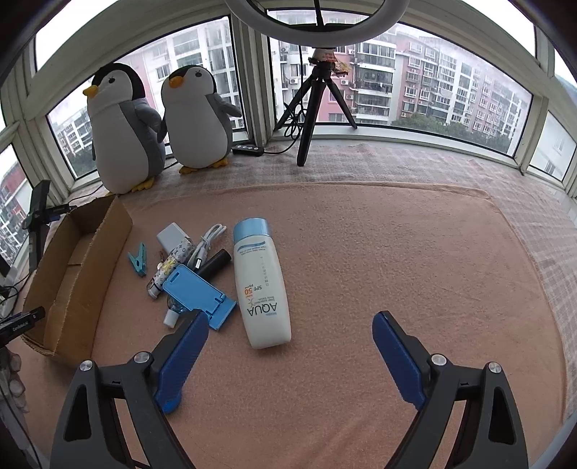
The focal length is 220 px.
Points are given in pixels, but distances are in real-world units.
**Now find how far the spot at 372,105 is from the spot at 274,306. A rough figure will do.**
50 centimeters

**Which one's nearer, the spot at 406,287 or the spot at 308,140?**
the spot at 406,287

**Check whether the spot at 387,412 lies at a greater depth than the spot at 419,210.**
no

